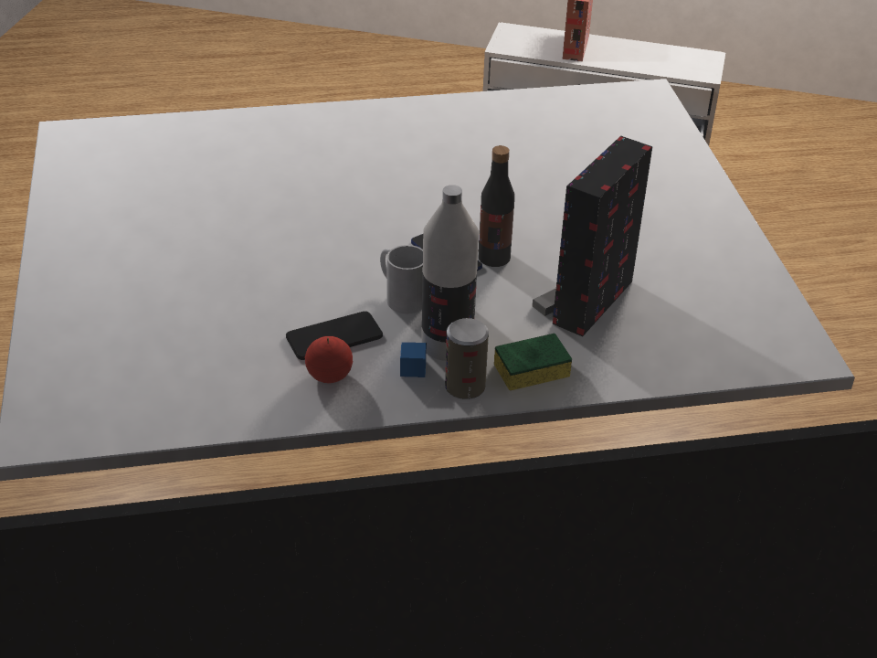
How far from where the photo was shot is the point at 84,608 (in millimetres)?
1606

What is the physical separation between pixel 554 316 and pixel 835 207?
2220 millimetres

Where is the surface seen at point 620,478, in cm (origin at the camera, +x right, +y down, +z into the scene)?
(23.5, 19.3, 162.4)

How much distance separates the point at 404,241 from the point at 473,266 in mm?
382

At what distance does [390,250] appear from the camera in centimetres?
217.1

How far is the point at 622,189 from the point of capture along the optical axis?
2046mm

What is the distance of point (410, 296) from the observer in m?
2.170

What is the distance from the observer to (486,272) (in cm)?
228.8

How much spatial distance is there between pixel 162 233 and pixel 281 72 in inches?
96.16

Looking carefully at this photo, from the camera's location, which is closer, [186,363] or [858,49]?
[186,363]

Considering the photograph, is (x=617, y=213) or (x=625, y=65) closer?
(x=617, y=213)

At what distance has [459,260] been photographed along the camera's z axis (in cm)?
196.8

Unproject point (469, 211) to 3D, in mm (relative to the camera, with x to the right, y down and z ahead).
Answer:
(59, -227, 2437)

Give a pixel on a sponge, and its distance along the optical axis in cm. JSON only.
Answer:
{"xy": [533, 361], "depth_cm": 204.4}

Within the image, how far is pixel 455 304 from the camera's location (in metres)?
2.025

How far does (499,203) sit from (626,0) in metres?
2.638

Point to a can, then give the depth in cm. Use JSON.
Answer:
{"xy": [466, 358], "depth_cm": 196.8}

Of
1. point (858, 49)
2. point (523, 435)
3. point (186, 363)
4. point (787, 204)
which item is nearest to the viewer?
point (186, 363)

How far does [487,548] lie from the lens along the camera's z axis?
65.70 inches
